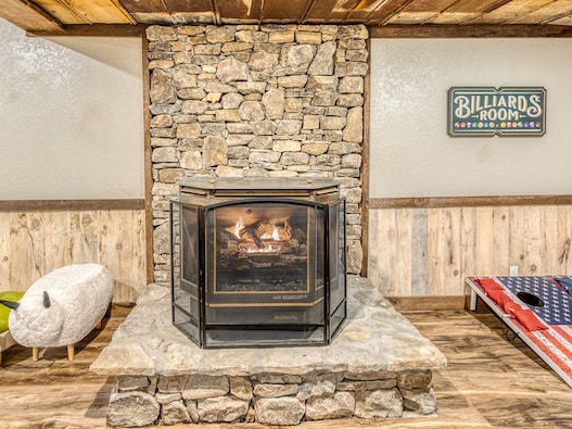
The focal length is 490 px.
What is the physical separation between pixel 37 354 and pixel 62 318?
0.38m

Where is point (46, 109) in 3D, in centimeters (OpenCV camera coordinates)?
(-184, -81, 379)

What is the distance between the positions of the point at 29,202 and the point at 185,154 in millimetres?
1260

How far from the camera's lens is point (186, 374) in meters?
2.37

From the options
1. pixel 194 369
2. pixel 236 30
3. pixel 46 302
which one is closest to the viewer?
pixel 194 369

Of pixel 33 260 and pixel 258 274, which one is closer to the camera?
pixel 258 274

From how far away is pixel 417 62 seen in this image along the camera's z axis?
12.6ft

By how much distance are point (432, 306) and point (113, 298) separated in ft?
8.50

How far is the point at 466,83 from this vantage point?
3878mm

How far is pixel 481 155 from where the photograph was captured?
12.9 feet

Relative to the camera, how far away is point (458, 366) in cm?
295

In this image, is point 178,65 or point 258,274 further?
point 178,65

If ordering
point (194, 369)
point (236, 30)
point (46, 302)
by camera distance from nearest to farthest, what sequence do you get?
point (194, 369) → point (46, 302) → point (236, 30)

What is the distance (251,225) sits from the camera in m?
2.64

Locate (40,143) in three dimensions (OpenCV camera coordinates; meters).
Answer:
(-1.89, -0.54, 3.81)

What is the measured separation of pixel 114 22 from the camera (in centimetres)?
369

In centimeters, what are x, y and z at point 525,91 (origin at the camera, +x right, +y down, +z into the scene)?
(193, -99, 387)

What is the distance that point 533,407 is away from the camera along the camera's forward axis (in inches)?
97.2

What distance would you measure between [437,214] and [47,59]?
129 inches

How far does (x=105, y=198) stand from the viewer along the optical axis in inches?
152

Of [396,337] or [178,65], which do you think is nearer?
[396,337]

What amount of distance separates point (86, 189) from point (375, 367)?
2664 mm

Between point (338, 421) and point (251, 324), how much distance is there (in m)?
0.66
